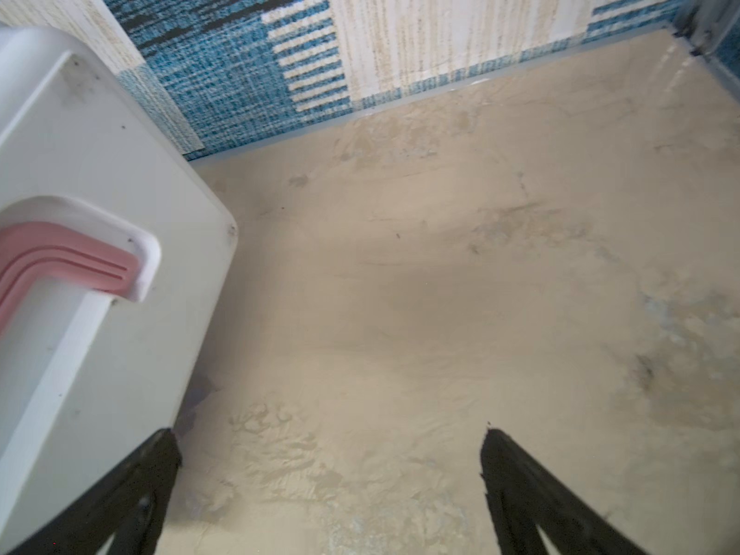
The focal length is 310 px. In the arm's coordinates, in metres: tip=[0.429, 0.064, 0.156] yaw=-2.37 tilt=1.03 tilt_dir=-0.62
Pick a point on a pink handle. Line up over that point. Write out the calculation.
Pink handle: at (33, 249)
Where the gripper would land: (385, 463)
Error right in the image ≈ -0.107 m
Error up in the image ≈ 0.066 m
Image right, in the arm's axes = (cos(yaw), sin(yaw)) = (cos(-2.37), sin(-2.37)) = (-0.717, -0.697)
Image up, in the arm's axes = (-sin(yaw), cos(yaw)) = (0.697, -0.717)
Move = error right · image right + error up · image up = -0.107 · (-0.717, -0.697) + 0.066 · (0.697, -0.717) = (0.123, 0.027) m
Goal = tip + move = (0.429, 0.064) + (0.123, 0.027) = (0.552, 0.091) m
Distance to move = √(0.123² + 0.027²) = 0.126 m
Lined up before moving (within 0.02 m)? 0.126 ≥ 0.02, so no
